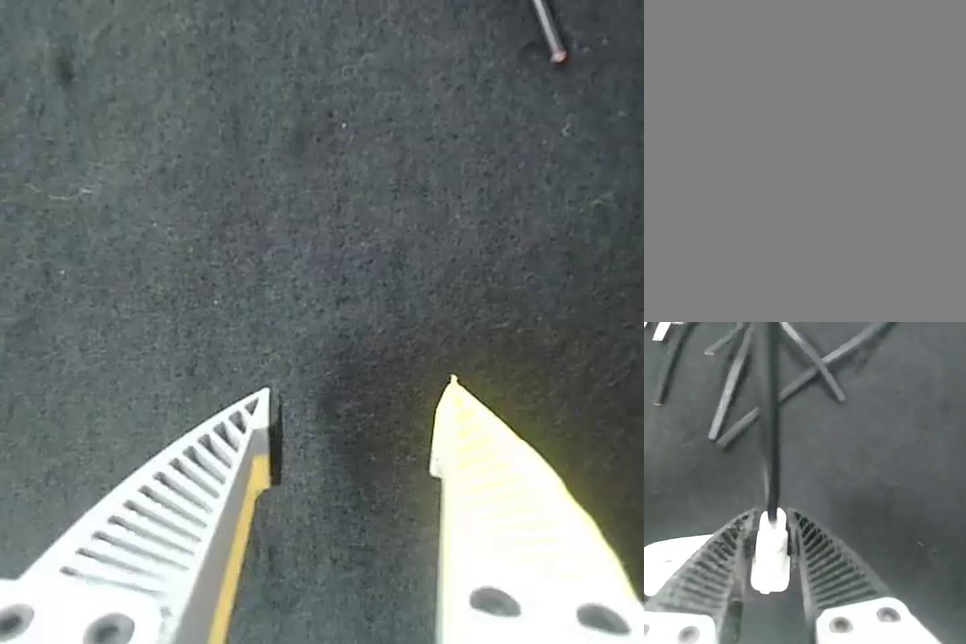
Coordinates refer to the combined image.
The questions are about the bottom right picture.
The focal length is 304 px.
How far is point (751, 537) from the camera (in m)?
0.116
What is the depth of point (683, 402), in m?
0.188
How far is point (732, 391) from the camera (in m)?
0.186
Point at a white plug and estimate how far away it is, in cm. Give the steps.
Pixel: (770, 553)
Edge pixels: (755, 550), (787, 552)
Size in pixels = √((787 − 755)² + (552 − 550)²) = 32 px
True size ≈ 1.3 cm
Distance = focal length × true size / size in pixels = 304 × 1.3 / 32 = 12.3 cm
